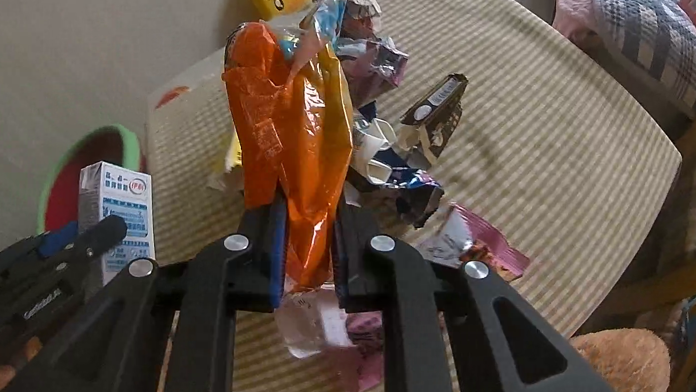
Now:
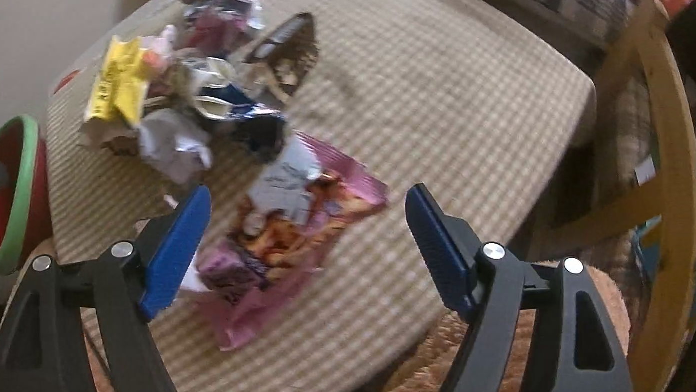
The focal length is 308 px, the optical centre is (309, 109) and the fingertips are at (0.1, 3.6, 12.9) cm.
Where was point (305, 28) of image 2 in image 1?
[457, 91]
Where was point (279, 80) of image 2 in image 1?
[431, 143]
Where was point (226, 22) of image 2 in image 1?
[378, 74]
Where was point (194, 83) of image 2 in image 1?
[365, 148]
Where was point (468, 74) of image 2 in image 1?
[589, 148]
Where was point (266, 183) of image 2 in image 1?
[429, 252]
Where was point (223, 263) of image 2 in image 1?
[373, 323]
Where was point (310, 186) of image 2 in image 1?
[463, 256]
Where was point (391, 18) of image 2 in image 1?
[524, 80]
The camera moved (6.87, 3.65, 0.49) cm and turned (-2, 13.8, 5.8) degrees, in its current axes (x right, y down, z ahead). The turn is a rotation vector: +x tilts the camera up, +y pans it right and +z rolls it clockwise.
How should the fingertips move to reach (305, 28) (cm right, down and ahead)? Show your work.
Same point in image 1: (457, 91)
Lens distortion: too large to triangulate
Depth by eye ≈ 26.4 cm
Right of the camera = (x - centre x) · depth / focal length = (305 - 309) · 26.4 / 308 = -0.3 cm
Down from the camera = (y - centre y) · depth / focal length = (28 - 109) · 26.4 / 308 = -6.9 cm
From the fingertips = (right, down, depth) - fingertips = (-0.3, -6.9, 26.4) - (0.1, 3.6, 12.9) = (-0.4, -10.5, 13.5) cm
Is that point where the fingertips would close? no
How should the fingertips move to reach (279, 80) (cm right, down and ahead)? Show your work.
Same point in image 1: (431, 143)
Lens distortion: too large to triangulate
Depth by eye ≈ 26.0 cm
Right of the camera = (x - centre x) · depth / focal length = (279 - 309) · 26.0 / 308 = -2.5 cm
Down from the camera = (y - centre y) · depth / focal length = (80 - 109) · 26.0 / 308 = -2.4 cm
From the fingertips = (right, down, depth) - fingertips = (-2.5, -2.4, 26.0) - (0.1, 3.6, 12.9) = (-2.6, -6.0, 13.1) cm
Is that point where the fingertips would close? no
